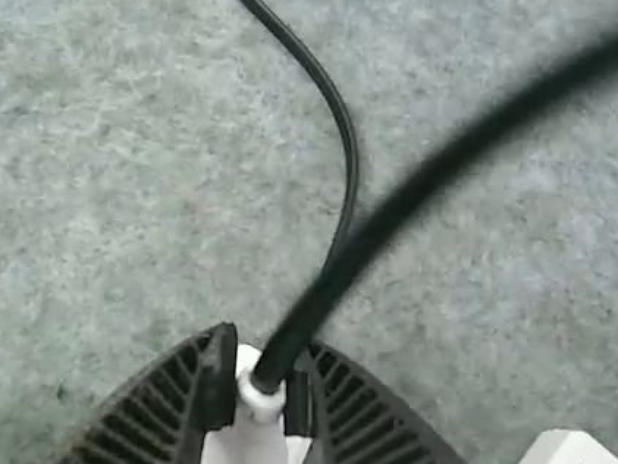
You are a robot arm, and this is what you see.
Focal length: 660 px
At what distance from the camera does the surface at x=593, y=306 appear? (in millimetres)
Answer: roughly 194 mm
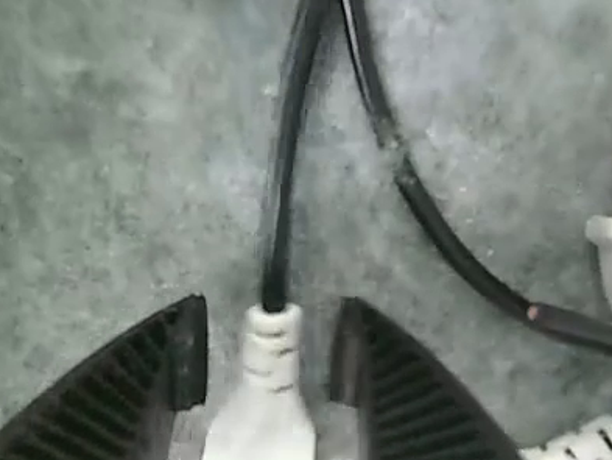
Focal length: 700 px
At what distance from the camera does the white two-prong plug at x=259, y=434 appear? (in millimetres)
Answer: roughly 134 mm
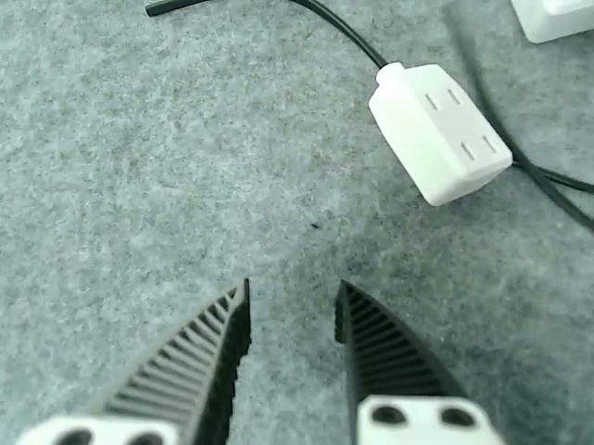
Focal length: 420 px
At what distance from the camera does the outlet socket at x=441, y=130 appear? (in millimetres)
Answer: roughly 141 mm
